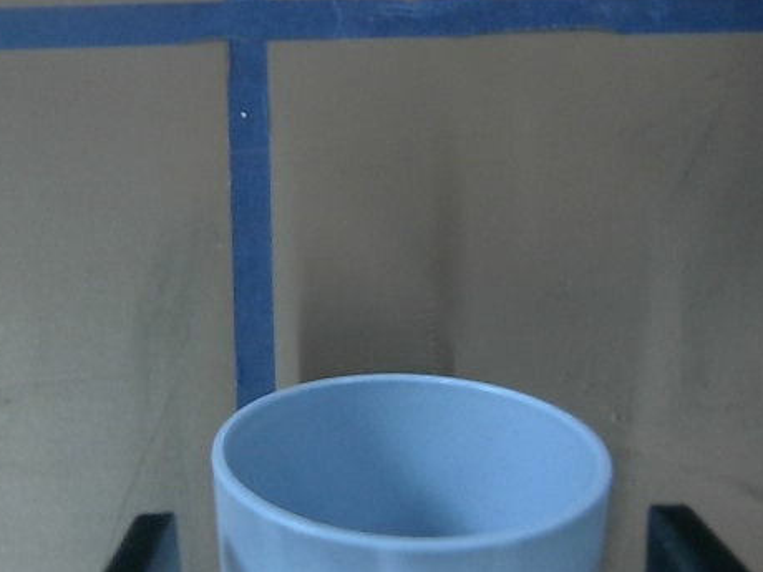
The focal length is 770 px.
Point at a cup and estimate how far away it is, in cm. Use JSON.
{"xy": [400, 508], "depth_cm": 18.0}
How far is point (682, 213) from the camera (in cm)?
19.6
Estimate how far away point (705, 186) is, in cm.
19.5
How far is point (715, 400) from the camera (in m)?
0.20
